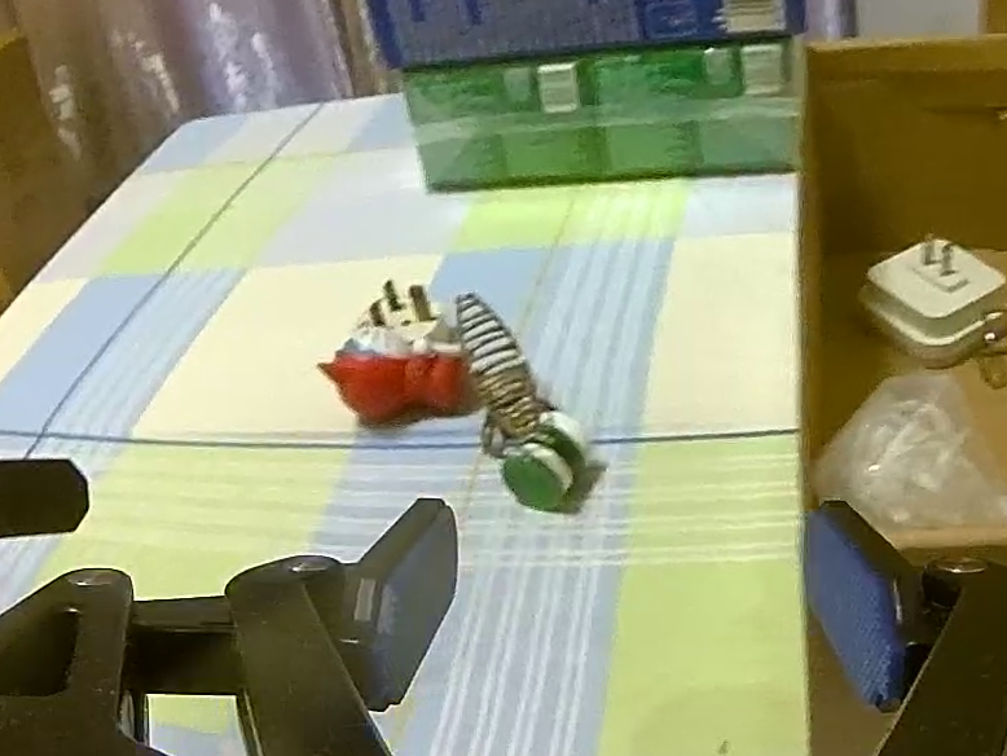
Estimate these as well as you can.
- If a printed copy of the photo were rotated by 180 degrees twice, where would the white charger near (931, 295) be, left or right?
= right
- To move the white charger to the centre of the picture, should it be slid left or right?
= left
